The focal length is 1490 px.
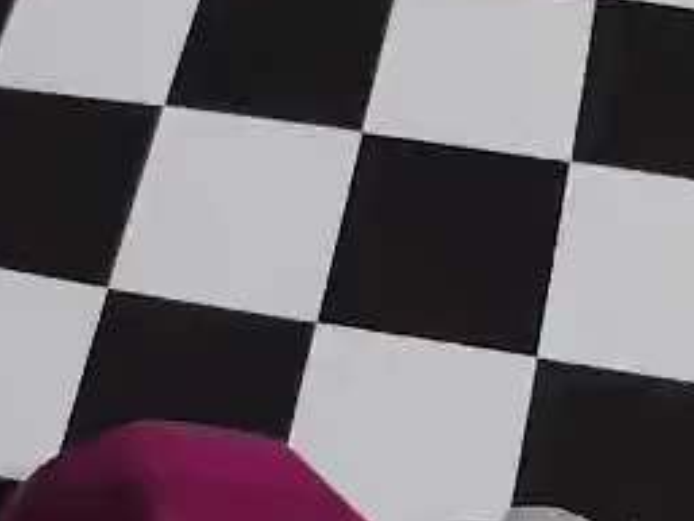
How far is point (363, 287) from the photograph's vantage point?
135mm

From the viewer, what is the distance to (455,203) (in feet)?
0.45

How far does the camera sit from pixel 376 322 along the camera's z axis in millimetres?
133

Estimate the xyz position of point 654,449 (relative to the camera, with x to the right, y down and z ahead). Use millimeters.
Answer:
(27, 16, 126)

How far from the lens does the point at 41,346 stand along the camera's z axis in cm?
13.5

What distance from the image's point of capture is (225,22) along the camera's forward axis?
15.0 centimetres

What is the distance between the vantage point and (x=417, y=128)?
14.2cm

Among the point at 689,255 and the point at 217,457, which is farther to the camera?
the point at 689,255

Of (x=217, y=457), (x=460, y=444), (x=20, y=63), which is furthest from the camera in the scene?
(x=20, y=63)

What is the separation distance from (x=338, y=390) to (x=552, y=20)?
0.04 m

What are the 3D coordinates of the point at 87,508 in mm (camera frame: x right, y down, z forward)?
(-17, 16, 96)

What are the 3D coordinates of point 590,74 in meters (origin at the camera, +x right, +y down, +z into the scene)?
(0.024, -0.018, 0.143)

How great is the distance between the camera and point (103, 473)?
9.8cm

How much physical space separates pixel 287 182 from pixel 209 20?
0.070 ft

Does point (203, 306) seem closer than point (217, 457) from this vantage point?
No

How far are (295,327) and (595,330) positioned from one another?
2.7 cm

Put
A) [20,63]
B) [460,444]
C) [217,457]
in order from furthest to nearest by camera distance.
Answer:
[20,63] > [460,444] > [217,457]

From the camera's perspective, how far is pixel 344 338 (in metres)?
0.13

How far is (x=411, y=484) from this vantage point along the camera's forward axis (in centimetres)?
12.6

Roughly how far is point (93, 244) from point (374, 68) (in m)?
0.03

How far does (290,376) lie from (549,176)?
0.101 ft

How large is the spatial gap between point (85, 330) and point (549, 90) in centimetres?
5.0
